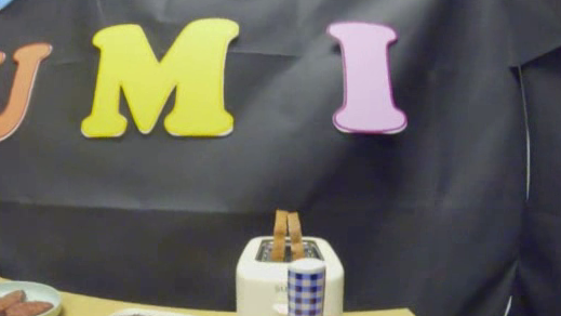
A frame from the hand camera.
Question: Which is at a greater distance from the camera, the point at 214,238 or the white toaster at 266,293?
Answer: the point at 214,238

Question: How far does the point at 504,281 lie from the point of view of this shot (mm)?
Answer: 674 mm

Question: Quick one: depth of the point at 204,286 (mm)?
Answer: 681 mm

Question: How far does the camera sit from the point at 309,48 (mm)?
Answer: 771 mm

